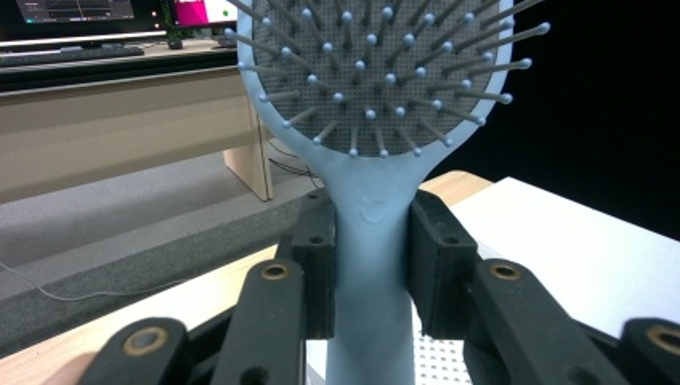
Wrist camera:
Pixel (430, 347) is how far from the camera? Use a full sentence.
Relative to the camera, pixel (430, 347) sits at a depth of 30.0 centimetres.
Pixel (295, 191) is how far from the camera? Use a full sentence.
Relative to the camera, pixel (295, 191) sits at a depth of 195.1 centimetres.
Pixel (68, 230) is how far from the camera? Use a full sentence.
Relative to the camera, pixel (68, 230) sits at a depth of 162.5 centimetres.
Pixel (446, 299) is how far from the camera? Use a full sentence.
Relative to the camera, pixel (446, 299) sits at a depth of 7.9 centimetres.
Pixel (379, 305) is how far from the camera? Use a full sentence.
Relative to the camera, pixel (379, 305) sits at a depth of 9.4 centimetres.
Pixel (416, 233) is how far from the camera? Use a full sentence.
Relative to the camera, pixel (416, 233) sits at a depth of 9.0 centimetres.
